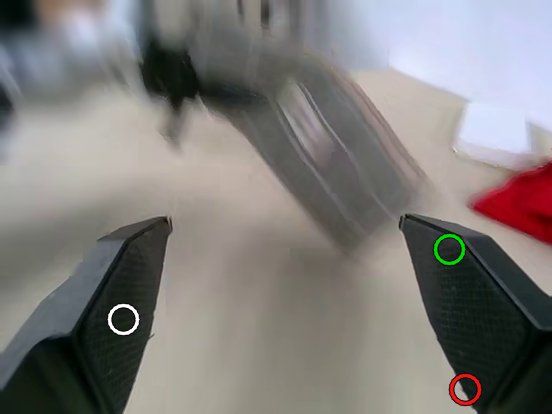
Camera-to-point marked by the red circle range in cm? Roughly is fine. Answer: approx. 7 cm
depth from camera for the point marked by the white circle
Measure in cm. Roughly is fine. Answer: approx. 7 cm
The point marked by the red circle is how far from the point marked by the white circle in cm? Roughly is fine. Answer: approx. 7 cm
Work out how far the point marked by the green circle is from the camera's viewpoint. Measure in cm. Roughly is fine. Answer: approx. 8 cm
